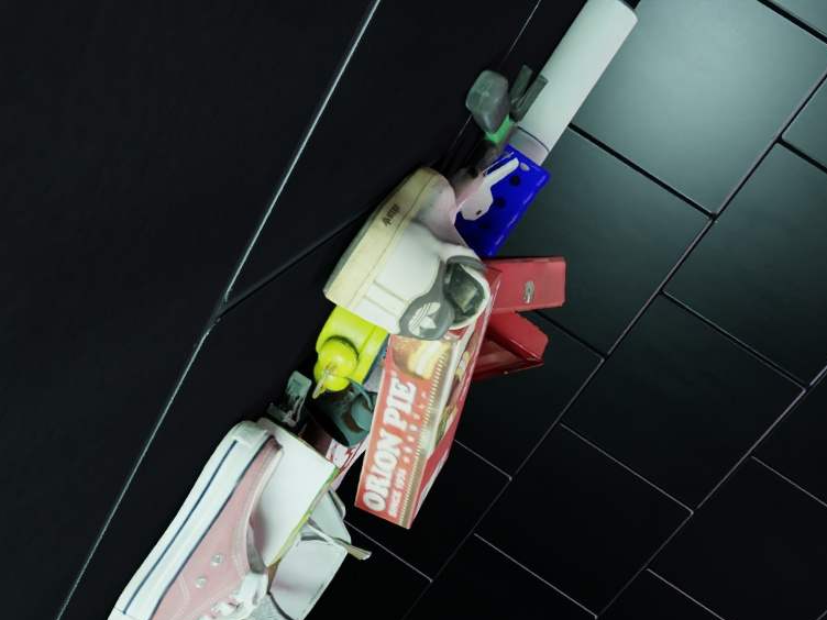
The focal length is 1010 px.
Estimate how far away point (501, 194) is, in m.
1.11
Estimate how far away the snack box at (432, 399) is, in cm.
90.0
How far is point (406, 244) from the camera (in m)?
0.71
